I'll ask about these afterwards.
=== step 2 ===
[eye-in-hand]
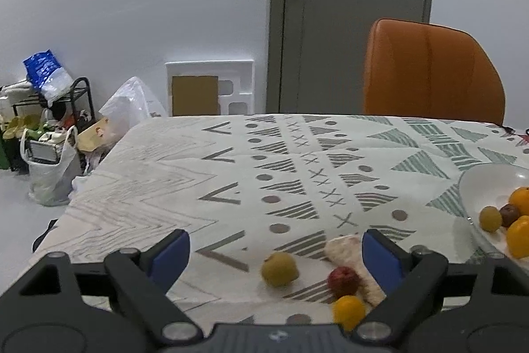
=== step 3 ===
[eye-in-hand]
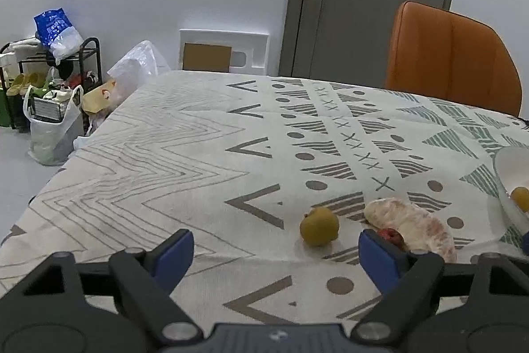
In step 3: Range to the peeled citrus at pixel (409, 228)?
Around 9.2 in.

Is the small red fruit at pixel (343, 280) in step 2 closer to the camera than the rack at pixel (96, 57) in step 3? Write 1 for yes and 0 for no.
1

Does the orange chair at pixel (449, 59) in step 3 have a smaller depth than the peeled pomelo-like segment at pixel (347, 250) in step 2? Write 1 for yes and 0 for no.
0

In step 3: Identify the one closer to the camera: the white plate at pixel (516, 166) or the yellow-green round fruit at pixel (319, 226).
The yellow-green round fruit.

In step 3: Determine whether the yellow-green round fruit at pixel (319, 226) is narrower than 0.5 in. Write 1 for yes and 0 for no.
0

